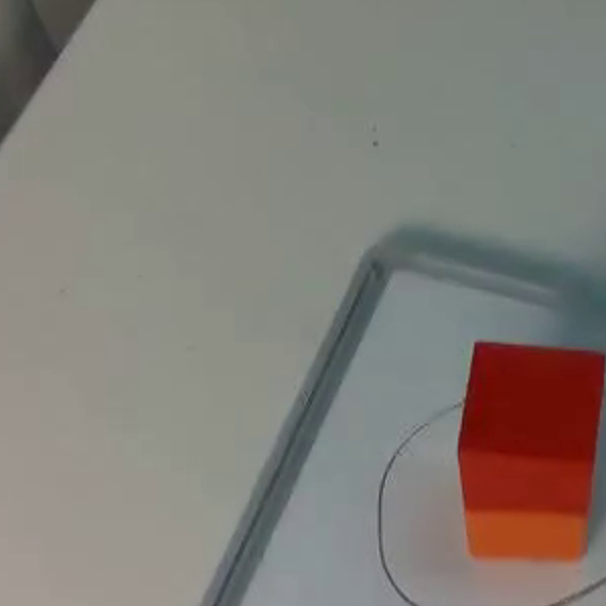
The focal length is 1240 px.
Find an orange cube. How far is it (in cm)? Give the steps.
Position in the image: (532, 418)
Edge pixels: (458, 445), (595, 460)
Size in the image = sqrt((595 - 458)**2 + (460 - 445)**2) = 138 px
Real size ~ 5.0 cm
Distance from the camera = focal length * real size / size in the image = 1240 * 5.0 / 138 = 44.9 cm
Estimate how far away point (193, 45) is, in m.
0.692
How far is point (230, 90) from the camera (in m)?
0.676
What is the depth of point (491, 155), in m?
0.644
